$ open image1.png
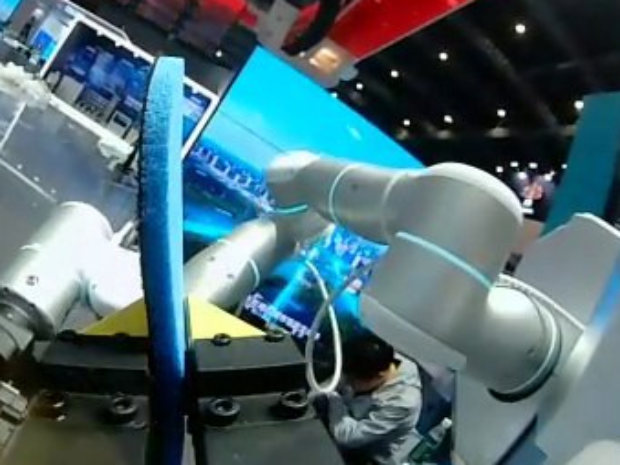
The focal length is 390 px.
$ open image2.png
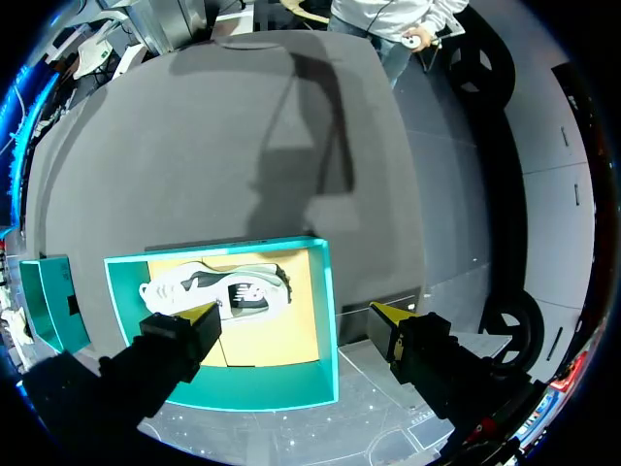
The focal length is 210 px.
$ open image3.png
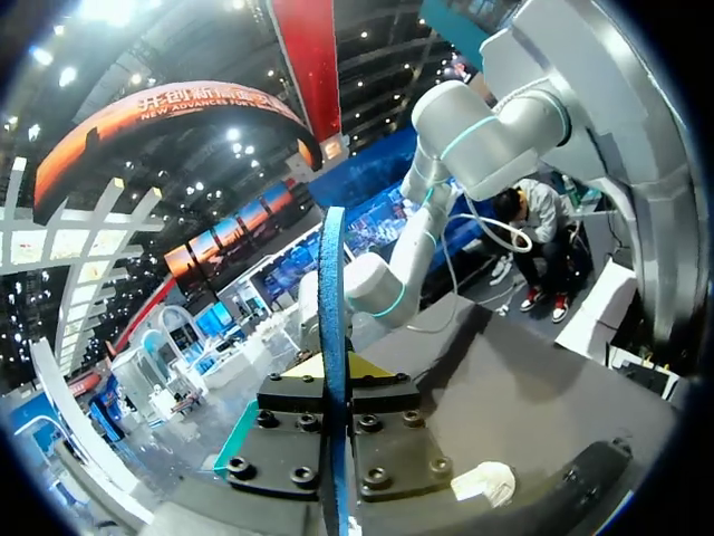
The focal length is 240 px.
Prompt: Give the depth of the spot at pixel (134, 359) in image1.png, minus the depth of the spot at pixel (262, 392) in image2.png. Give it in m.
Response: -0.23

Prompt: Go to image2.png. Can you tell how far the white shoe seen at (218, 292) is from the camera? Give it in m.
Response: 0.29

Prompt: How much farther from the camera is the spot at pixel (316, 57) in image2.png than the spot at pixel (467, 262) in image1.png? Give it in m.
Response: 0.06

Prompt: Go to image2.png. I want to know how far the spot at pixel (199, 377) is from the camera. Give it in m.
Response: 0.33

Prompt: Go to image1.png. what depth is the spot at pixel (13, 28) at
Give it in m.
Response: 4.33

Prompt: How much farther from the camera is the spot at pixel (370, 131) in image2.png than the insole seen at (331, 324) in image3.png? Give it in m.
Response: 0.34

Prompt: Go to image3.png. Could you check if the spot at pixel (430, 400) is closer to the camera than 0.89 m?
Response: yes

